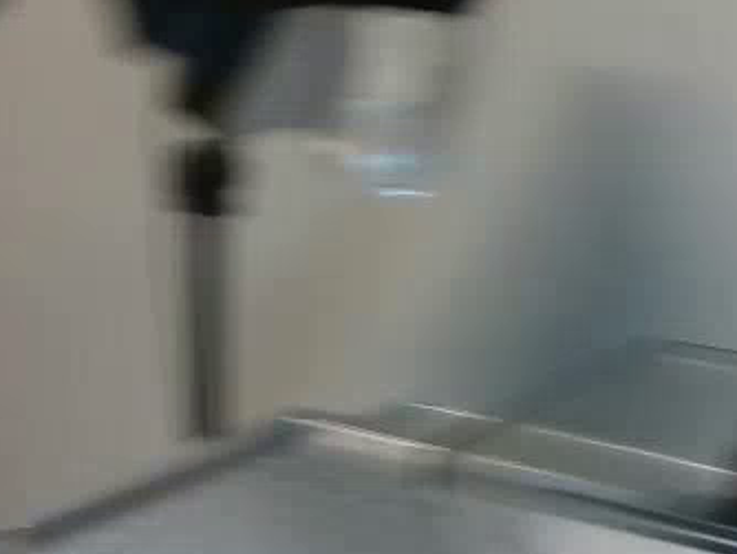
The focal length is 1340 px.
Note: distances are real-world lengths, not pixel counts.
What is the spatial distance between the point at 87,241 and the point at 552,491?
137.4 cm

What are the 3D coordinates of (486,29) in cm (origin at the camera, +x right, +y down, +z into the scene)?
(11.2, -23.3, 129.1)

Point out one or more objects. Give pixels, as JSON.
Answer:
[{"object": "glass", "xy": [396, 107]}]

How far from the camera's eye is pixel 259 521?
42.6cm

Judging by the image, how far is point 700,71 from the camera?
118.0 cm

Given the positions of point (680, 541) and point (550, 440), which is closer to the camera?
point (680, 541)

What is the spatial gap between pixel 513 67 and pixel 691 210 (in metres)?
0.22

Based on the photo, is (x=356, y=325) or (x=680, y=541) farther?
(x=356, y=325)

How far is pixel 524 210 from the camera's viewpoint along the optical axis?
1.30 metres

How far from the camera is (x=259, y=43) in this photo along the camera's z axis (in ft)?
0.95

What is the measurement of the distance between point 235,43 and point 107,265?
4.429 ft

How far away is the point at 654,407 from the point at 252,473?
14.6 cm

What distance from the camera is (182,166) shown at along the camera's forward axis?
105.5 centimetres

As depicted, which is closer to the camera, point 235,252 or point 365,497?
point 365,497

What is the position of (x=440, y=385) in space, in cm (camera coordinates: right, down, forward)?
(7.3, 11.1, 138.0)

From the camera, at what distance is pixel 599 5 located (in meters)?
1.22

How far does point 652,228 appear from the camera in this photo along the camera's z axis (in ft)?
4.03

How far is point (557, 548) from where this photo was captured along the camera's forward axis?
0.29m
